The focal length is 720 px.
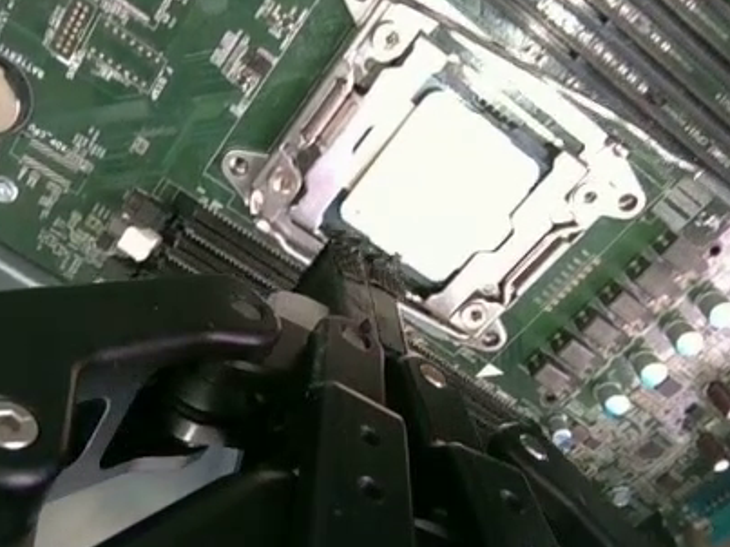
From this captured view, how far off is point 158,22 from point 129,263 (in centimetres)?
6.4

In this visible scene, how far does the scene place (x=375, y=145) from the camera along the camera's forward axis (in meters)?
0.193

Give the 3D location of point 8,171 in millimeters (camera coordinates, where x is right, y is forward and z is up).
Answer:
(-102, 200, 30)

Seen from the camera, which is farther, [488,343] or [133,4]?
[488,343]

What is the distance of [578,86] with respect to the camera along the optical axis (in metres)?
0.194

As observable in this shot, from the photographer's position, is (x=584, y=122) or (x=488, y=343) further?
(x=488, y=343)

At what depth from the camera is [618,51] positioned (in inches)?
7.50

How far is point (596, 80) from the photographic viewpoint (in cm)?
19.4

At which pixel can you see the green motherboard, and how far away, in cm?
[86, 60], 18.7 cm

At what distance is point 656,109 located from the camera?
19.7 centimetres

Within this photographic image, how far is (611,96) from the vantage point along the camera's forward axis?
0.643 feet

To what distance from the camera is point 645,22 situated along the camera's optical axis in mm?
187

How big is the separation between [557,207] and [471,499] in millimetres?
132

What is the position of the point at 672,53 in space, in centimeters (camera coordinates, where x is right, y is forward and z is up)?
(7.7, 19.1, 5.5)

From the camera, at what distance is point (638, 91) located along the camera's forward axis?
19.5 centimetres

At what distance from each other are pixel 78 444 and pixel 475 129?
135 mm

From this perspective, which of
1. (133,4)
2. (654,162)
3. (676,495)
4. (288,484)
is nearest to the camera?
(288,484)
